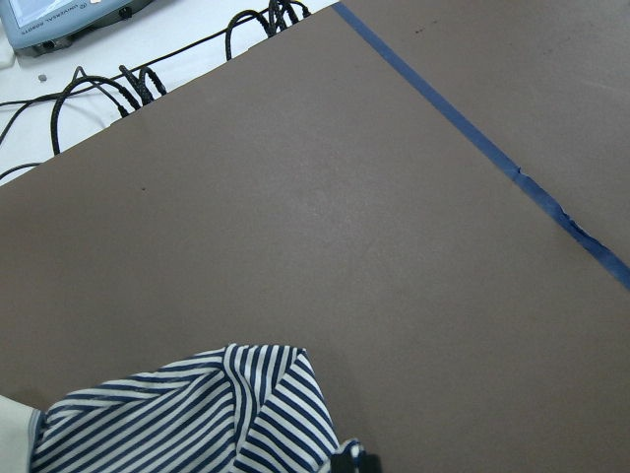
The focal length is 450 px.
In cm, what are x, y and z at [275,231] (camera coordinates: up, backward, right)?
(0.3, -30.2, -2.7)

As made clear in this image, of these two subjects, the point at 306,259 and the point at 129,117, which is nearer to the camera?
the point at 306,259

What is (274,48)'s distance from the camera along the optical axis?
387mm

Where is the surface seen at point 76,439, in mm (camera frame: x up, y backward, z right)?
(-114, -253, -134)

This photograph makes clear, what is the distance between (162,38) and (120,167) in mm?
296

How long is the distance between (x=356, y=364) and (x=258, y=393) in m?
0.056

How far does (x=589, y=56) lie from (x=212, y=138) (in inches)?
11.19

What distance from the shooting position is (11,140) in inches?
21.17

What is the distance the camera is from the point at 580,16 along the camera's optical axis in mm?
349

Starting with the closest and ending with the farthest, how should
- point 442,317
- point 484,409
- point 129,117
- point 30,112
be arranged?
point 484,409 → point 442,317 → point 129,117 → point 30,112

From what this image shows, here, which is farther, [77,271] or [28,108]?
[28,108]

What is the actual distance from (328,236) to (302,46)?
184 millimetres

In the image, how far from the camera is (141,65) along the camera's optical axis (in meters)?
0.546

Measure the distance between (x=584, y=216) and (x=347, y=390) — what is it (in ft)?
0.571

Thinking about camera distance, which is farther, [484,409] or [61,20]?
[61,20]

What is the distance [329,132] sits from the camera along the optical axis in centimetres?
33.4

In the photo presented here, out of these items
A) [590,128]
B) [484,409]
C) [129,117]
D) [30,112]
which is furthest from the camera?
[30,112]

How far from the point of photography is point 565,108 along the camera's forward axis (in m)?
0.311

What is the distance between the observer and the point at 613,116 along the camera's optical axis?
11.88 inches

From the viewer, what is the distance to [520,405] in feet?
0.753

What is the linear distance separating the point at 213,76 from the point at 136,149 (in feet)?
0.295

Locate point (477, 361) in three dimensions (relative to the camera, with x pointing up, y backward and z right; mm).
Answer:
(-67, -243, 86)

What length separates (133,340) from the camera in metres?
0.282
